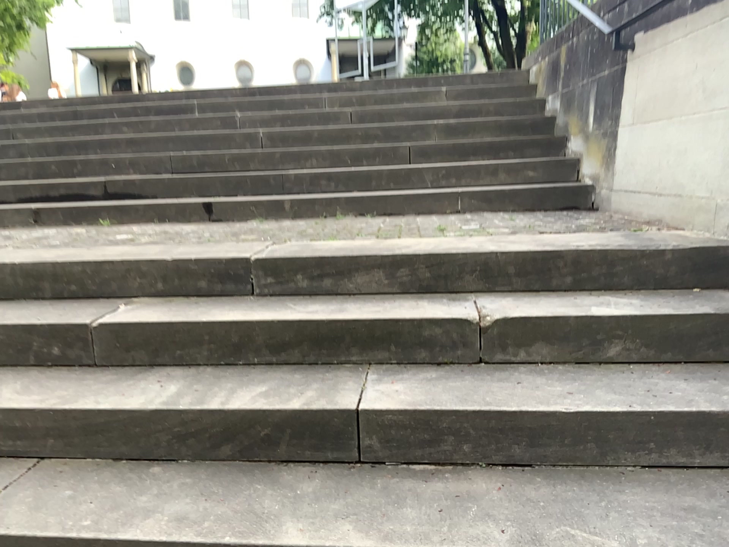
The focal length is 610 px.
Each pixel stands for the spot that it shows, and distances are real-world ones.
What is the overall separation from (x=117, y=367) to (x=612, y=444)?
55.5 inches

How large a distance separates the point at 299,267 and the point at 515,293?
0.76 meters

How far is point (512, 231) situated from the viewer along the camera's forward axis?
309cm

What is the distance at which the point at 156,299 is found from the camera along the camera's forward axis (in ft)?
7.53

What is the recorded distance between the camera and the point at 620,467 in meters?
1.48

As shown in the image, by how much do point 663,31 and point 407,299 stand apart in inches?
66.3

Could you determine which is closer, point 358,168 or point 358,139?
point 358,168

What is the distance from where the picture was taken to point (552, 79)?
14.5 feet

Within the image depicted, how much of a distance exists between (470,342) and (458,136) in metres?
2.88

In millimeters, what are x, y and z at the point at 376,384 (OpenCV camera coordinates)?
(49, 307, 1688)

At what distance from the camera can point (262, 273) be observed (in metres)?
2.20

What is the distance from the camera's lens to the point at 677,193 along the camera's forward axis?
2.44m

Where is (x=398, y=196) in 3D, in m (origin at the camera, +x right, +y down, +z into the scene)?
(0.25, -0.48, 3.83)

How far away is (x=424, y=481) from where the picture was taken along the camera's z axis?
4.81 feet

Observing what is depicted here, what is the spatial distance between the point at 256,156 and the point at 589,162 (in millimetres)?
2397

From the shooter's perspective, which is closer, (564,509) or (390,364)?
(564,509)

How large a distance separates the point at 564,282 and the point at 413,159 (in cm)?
238

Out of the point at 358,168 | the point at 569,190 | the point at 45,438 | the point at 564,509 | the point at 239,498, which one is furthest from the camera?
the point at 358,168

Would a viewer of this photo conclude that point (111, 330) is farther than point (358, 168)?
No

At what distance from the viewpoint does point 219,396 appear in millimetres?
1698

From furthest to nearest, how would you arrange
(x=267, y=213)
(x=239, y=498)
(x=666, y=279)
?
(x=267, y=213) → (x=666, y=279) → (x=239, y=498)

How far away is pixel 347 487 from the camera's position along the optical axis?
1.46 meters

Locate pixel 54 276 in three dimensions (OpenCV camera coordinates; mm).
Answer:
(-1210, 10, 2422)
